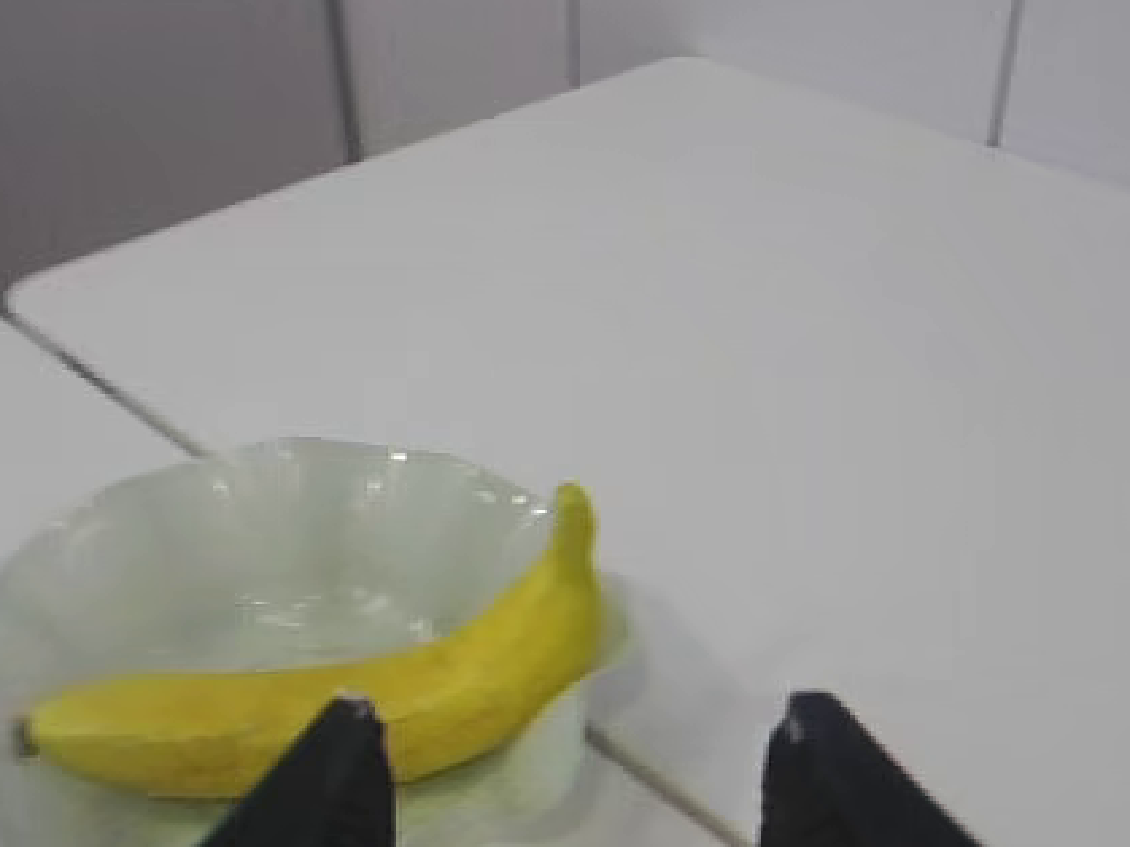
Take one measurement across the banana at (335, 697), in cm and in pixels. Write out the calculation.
Physical span: about 16.6 cm
Edges: (123, 786), (601, 587)
Apparent span = sqrt((601 - 123)^2 + (786 - 587)^2) = 518 px
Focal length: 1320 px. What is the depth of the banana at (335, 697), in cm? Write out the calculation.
Distance = focal length * physical span / apparent span = 1320 * 16.6 / 518 = 42.3 cm
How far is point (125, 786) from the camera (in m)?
0.427
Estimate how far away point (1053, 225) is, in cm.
82.0
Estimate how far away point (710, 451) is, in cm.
61.9
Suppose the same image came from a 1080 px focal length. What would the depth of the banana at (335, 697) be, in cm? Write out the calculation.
Distance = focal length * physical span / apparent span = 1080 * 16.6 / 518 = 34.6 cm
